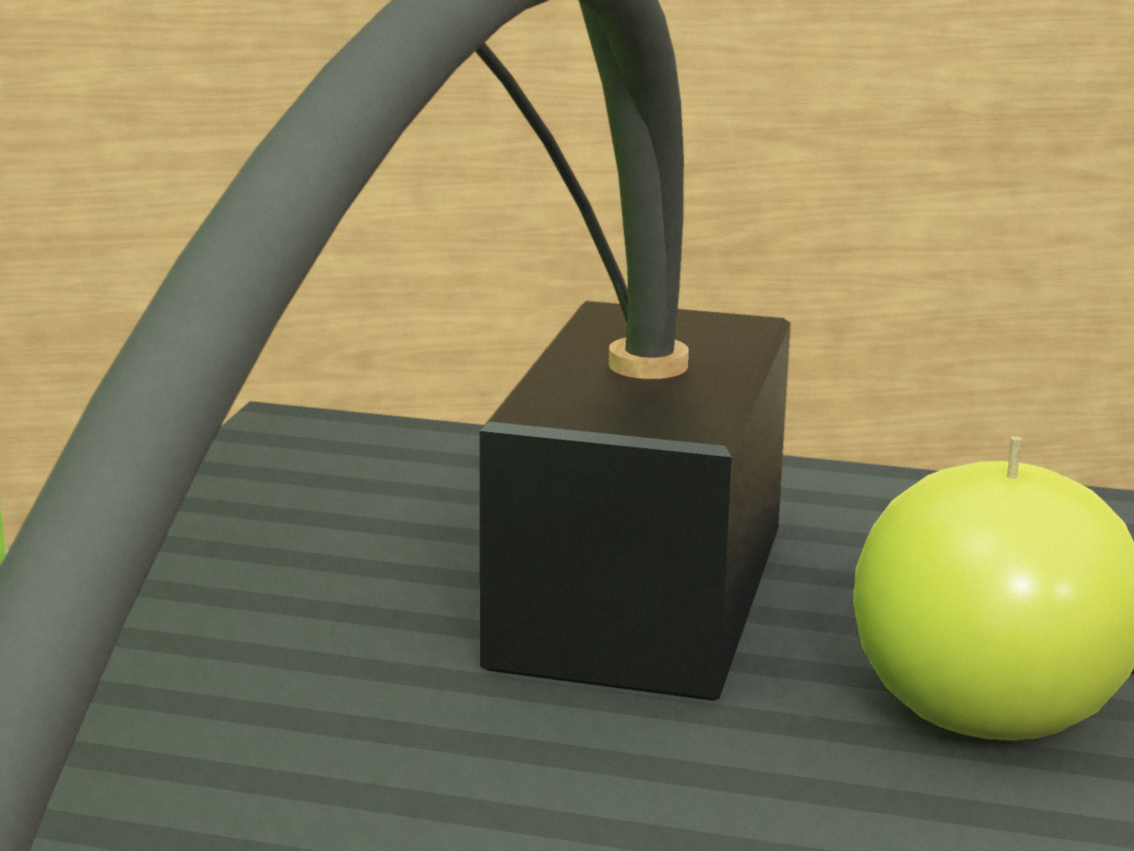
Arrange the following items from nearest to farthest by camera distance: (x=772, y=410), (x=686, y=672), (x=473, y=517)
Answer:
(x=686, y=672) < (x=772, y=410) < (x=473, y=517)

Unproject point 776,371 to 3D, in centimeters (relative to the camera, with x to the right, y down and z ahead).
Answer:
(6.0, -1.6, 53.8)

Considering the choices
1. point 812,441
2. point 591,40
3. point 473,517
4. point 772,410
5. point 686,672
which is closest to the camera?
point 591,40

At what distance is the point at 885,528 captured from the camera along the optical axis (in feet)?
1.520

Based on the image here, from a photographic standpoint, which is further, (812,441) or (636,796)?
(812,441)

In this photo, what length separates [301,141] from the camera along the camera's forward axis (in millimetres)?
229

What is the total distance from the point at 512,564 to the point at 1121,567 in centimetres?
15.2

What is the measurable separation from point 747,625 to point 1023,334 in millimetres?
2195

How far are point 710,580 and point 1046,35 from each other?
2.167 meters

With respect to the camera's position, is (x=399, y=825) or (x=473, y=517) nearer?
(x=399, y=825)

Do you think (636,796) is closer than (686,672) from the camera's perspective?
Yes

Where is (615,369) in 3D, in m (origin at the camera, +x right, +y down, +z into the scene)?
(0.013, -0.015, 0.512)

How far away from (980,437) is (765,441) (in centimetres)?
221.9

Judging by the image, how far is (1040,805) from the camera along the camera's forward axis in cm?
44.4

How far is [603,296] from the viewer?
99.25 inches

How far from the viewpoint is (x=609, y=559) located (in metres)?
0.479

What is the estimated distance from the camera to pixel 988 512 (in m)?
0.447

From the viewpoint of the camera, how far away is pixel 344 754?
0.461 meters

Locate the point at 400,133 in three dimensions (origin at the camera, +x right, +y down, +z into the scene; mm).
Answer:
(-22, -39, 251)

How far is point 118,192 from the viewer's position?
2374 millimetres

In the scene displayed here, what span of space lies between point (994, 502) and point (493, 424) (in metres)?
0.125

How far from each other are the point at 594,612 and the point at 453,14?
0.244 metres

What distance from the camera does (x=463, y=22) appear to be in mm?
270
